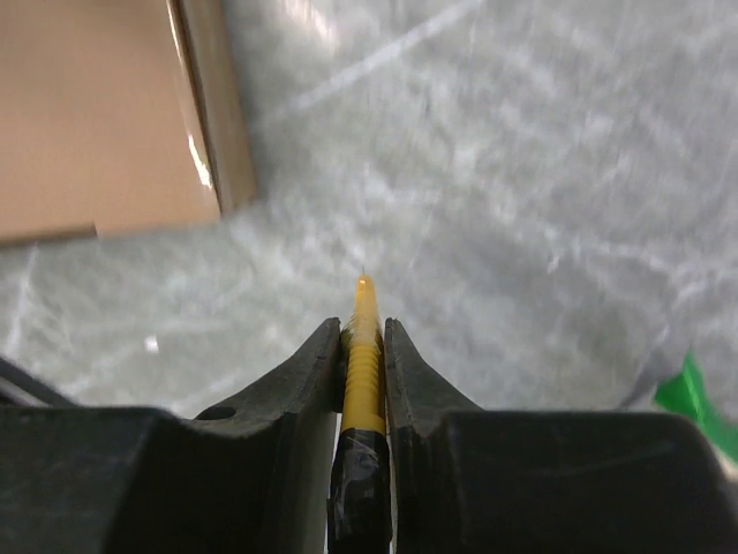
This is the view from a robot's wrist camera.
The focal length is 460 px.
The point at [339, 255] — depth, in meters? The range from the camera to the point at [339, 255] is 0.280 m.
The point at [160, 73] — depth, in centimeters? The distance from the camera to the point at [160, 73] is 19.0 cm.
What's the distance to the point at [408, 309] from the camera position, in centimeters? Looking through the camera, the point at [408, 309] is about 29.1 cm away.
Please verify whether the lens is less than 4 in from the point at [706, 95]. No
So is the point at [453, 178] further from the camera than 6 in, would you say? Yes
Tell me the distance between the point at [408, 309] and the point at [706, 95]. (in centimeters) Going straight from the point at [408, 309] to the point at [706, 95] covers 20.9 cm.
